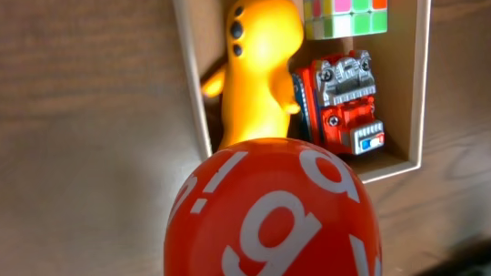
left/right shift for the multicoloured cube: 2.6 inches to the right.
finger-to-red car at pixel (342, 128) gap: 7.7 inches.
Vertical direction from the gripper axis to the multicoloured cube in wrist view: Up.
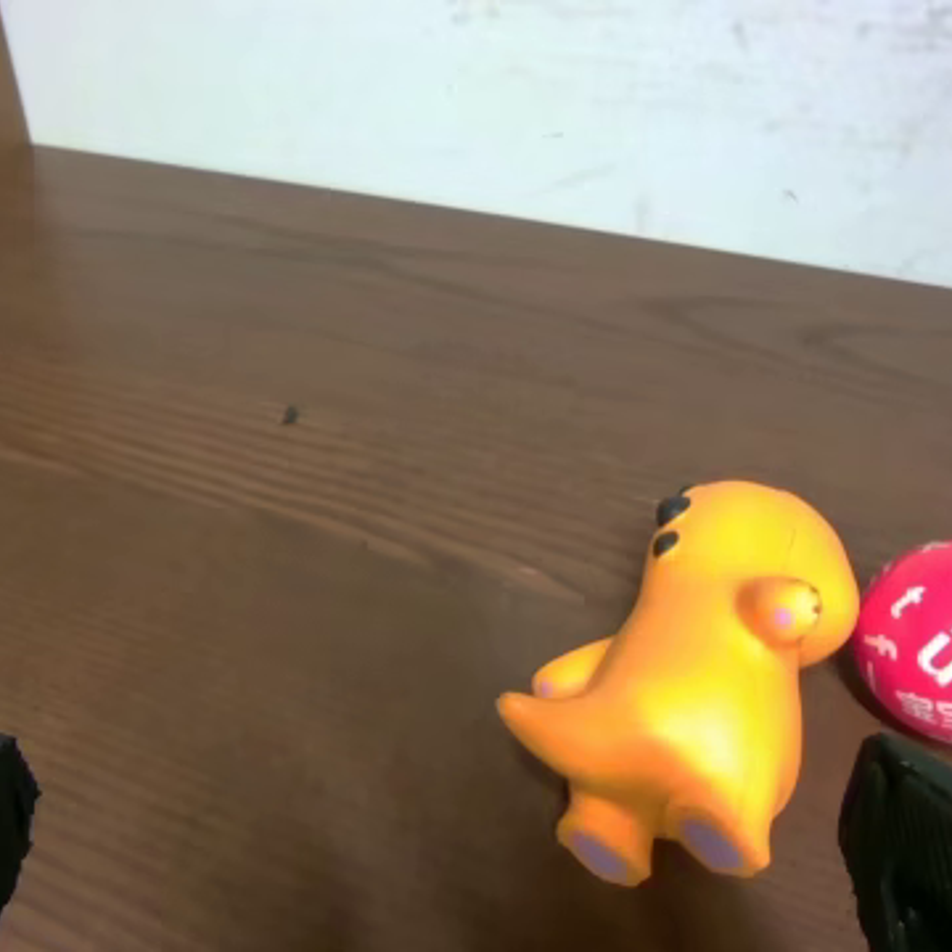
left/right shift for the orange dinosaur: 2.3 inches to the right.
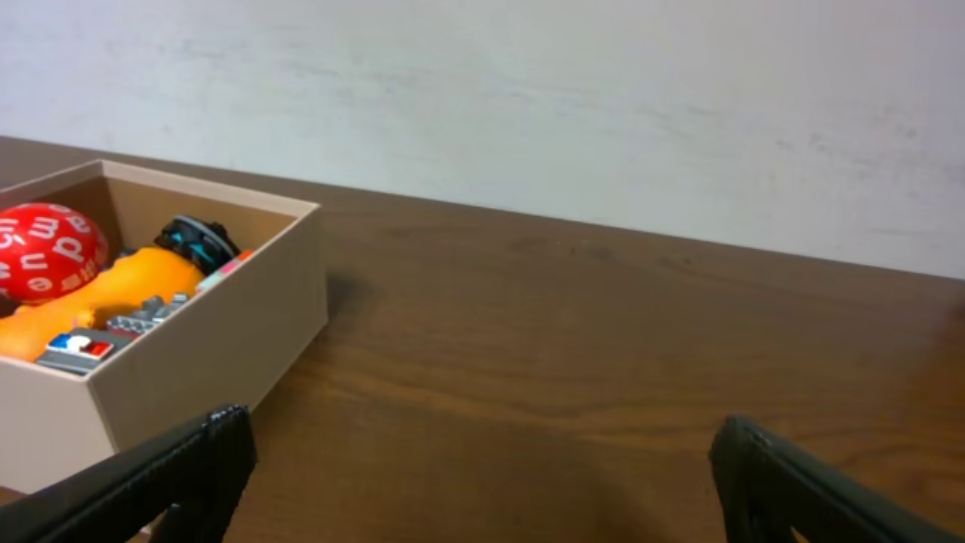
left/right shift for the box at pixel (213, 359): 5.5 inches to the left.
